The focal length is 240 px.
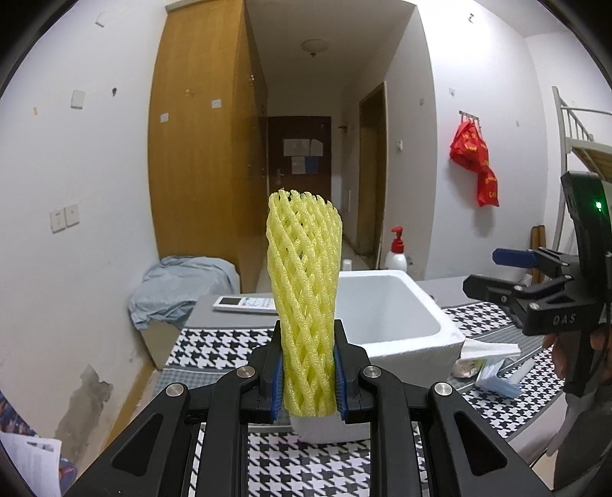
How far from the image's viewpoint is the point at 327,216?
0.399ft

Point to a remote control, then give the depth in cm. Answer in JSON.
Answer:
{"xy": [245, 304], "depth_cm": 53.5}

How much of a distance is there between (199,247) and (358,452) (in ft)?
4.845

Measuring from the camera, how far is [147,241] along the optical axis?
1.250m

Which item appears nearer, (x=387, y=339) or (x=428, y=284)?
(x=387, y=339)

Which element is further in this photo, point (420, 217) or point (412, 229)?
point (412, 229)

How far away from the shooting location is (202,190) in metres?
1.293

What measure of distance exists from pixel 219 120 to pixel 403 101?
4.696 ft

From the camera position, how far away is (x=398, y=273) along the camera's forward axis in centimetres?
33.4

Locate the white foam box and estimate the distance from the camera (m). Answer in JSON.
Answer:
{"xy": [406, 333], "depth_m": 0.283}

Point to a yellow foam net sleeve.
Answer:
[304,302]

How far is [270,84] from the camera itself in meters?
2.902

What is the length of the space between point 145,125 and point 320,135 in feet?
9.883

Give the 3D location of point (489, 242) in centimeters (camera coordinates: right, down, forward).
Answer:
(146.8, -18.7, 147.8)

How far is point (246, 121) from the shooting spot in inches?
63.77

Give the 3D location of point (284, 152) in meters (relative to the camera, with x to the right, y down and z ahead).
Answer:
(-0.376, -1.861, 3.542)

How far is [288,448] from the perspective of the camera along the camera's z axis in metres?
0.231

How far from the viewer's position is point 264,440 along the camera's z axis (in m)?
0.240

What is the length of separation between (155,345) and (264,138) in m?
3.118

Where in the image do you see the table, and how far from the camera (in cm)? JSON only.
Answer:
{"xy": [214, 346], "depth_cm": 41.4}

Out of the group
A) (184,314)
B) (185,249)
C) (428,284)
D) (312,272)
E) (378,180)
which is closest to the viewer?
(312,272)
